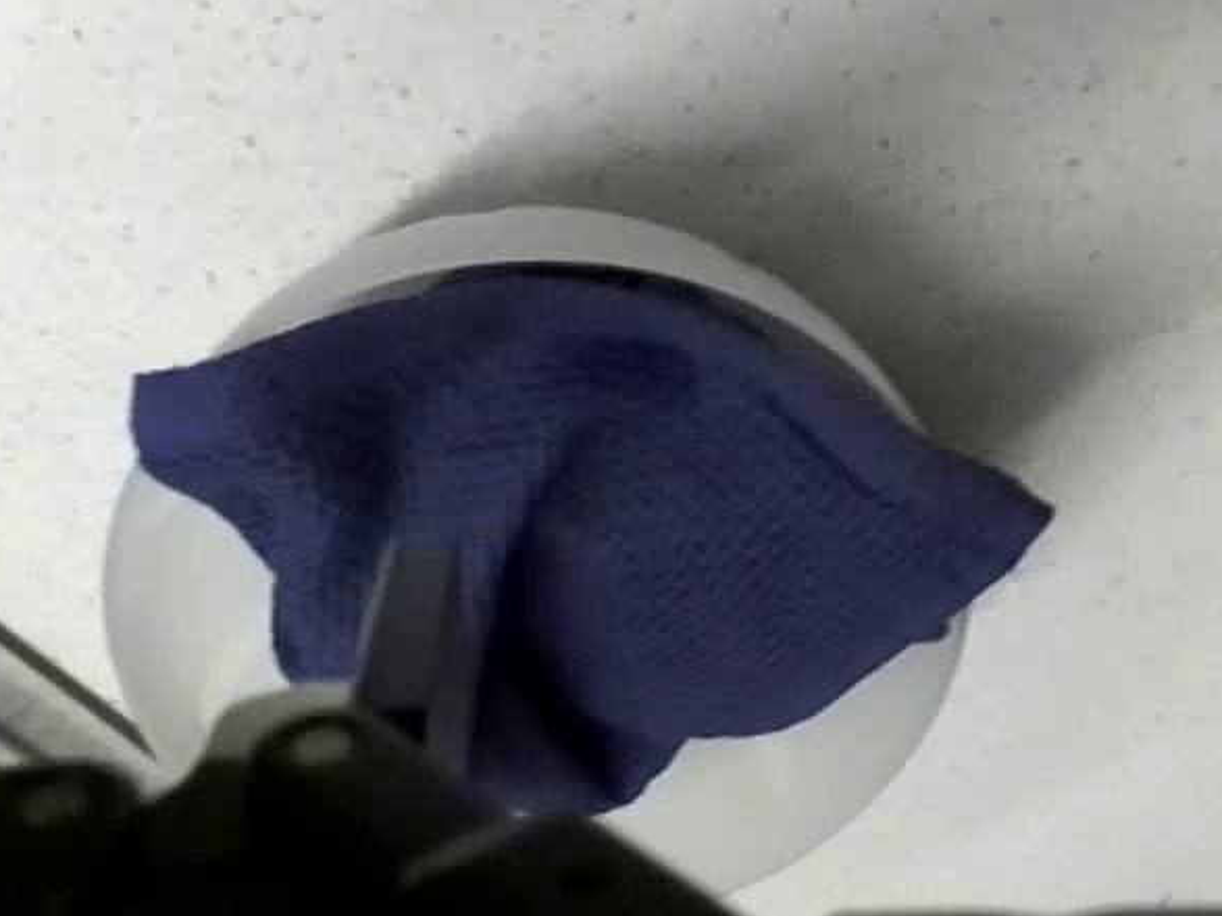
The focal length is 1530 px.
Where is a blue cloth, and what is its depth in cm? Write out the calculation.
Pixel: (715, 533)
Edge pixels: (253, 345), (845, 689)
Size in pixels = √((845 − 253)² + (689 − 345)²) = 685 px
Actual size ≈ 16.4 cm
Distance from the camera = focal length × actual size / size in pixels = 1530 × 16.4 / 685 = 36.6 cm
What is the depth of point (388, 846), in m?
0.102
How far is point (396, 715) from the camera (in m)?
0.125
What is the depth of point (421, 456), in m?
0.340
